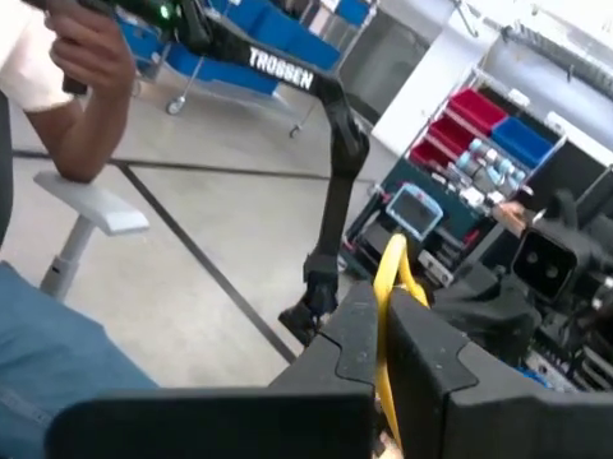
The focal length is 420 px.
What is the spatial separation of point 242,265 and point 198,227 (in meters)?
0.34

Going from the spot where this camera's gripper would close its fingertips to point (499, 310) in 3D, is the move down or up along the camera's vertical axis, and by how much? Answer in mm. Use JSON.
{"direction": "down", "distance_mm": 35}

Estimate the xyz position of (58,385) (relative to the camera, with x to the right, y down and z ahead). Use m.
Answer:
(-0.354, 0.224, 0.619)

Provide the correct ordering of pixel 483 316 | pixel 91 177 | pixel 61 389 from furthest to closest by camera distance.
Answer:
pixel 91 177 → pixel 61 389 → pixel 483 316

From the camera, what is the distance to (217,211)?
2621 millimetres

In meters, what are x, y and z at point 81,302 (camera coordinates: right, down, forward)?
(-0.813, 0.267, 1.565)

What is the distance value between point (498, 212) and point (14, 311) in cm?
223.6

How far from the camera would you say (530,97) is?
4.59m

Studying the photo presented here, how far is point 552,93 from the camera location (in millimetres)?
4469

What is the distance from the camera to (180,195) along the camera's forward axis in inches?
99.72

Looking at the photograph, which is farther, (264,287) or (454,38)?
(454,38)

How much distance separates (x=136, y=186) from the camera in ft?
7.78

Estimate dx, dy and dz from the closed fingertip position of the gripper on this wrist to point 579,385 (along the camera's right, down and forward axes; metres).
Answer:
(0.153, 0.080, 0.139)

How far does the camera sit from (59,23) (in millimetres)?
485

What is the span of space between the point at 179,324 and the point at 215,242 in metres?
0.68

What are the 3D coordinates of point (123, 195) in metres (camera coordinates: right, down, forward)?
(-0.940, -0.175, 2.219)

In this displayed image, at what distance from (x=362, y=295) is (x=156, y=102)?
3768 mm

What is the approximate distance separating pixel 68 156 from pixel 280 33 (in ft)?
11.51

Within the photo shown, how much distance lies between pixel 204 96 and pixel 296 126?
3.932ft

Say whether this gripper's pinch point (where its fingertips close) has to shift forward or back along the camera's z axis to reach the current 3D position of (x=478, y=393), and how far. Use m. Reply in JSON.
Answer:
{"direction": "back", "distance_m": 0.053}

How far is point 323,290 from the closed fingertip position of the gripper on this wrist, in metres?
0.67

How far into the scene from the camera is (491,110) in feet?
13.77

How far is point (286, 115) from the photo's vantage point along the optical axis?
5.31 metres

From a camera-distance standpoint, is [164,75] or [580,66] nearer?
[164,75]

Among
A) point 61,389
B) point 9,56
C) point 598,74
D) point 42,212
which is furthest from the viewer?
point 598,74

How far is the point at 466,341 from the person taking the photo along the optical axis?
72 mm

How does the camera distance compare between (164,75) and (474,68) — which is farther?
(474,68)
